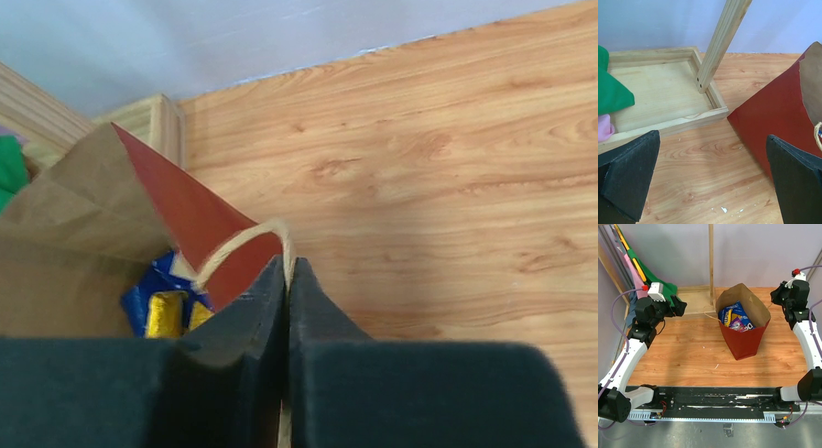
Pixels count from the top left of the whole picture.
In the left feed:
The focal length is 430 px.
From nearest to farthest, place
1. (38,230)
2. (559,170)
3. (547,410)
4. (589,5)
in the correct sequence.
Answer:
(547,410), (38,230), (559,170), (589,5)

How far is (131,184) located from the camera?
0.940ft

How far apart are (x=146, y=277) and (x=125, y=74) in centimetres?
31.0

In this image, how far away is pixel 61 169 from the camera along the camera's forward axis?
0.258m

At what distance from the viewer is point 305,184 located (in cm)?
49.3

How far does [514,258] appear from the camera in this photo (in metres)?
0.388

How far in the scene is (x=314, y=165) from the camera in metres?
0.496

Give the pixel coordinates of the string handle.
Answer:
(235, 245)

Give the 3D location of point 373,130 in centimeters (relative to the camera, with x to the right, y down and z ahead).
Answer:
(8.5, -10.7, 48.2)

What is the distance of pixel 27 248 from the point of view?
0.975ft

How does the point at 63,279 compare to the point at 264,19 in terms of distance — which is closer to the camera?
the point at 63,279

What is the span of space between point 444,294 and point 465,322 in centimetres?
3.0

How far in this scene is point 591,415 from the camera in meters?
0.333

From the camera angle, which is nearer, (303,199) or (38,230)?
(38,230)

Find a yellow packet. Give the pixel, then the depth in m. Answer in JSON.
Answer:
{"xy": [166, 315], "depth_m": 0.358}

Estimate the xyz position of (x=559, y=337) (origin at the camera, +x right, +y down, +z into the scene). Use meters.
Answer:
(0.220, 0.096, 0.356)

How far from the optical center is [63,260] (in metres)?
0.331

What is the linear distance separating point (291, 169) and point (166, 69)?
8.53 inches

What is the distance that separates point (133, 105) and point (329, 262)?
337 millimetres
